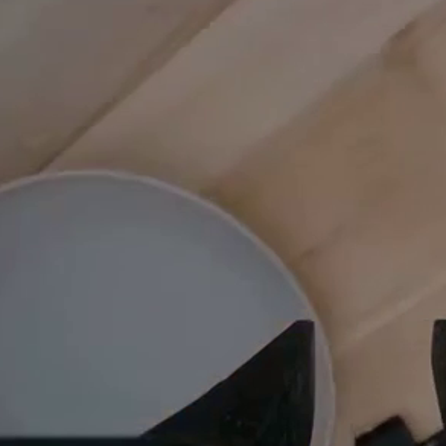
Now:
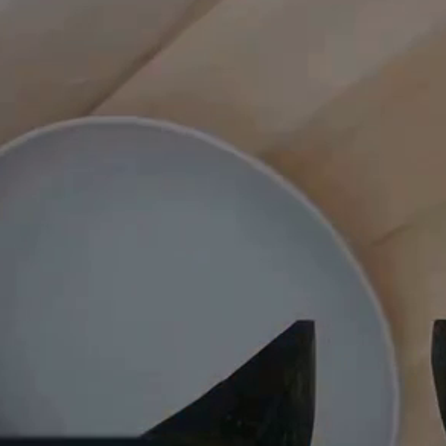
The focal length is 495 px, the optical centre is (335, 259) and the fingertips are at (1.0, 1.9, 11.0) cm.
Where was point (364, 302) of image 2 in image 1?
[297, 303]
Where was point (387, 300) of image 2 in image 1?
[316, 300]
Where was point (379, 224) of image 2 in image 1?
[303, 241]
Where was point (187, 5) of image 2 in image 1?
[129, 75]
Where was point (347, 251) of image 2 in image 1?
[279, 264]
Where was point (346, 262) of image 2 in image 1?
[279, 273]
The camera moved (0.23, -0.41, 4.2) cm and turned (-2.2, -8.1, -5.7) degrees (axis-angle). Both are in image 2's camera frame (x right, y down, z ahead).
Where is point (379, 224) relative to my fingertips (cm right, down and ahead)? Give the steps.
In image 1: (303, 241)
Lens distortion: small
With the camera's turn undone = (303, 241) rotated by (2.2, 8.1, 5.7) degrees = (376, 222)
Disparity in x = 376 - 379 = -3 px, too small to triangulate
Depth by eye ≈ 18.0 cm
Right of the camera = (x - centre x) × depth / focal length = (379 - 335) × 18.0 / 495 = 1.6 cm
Down from the camera = (y - centre y) × depth / focal length = (224 - 259) × 18.0 / 495 = -1.3 cm
From the fingertips = (right, down, depth) - fingertips = (1.6, -1.3, 18.0) - (1.0, 1.9, 11.0) = (0.6, -3.2, 7.0) cm
Between the fingers? no
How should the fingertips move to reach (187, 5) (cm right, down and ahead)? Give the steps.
In image 1: (129, 75)
Lens distortion: small
With the camera's turn undone = (129, 75) rotated by (2.2, 8.1, 5.7) degrees = (224, 46)
Disparity in y = 46 - 5 = 41 px
Pixels from centre = 46 - 259 = -213 px
Depth = (focal length × move down - pixels from centre × move ahead) / disparity = (495 × (-0.41) - (-213) × 4.2) / 41 = (-202.95 - (-894.6)) / 41 = 691.65 / 41 = 16.9 cm
Right of the camera = (x - centre x) × depth / focal length = (187 - 335) × 16.9 / 495 = -5.1 cm
Down from the camera = (y - centre y) × depth / focal length = (5 - 259) × 16.9 / 495 = -8.7 cm
From the fingertips = (right, down, depth) - fingertips = (-5.1, -8.7, 16.9) - (1.0, 1.9, 11.0) = (-6.1, -10.6, 5.9) cm
Between the fingers? no
